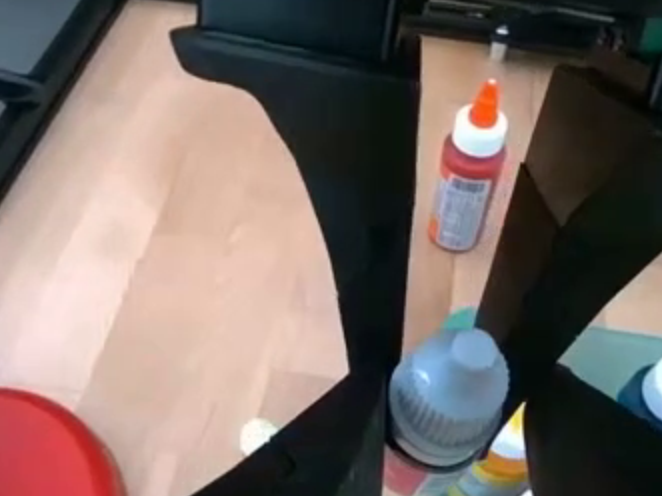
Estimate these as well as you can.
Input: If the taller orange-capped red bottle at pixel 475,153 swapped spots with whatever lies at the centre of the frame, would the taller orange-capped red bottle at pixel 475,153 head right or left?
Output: left
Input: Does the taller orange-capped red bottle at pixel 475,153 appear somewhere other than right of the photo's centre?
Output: no
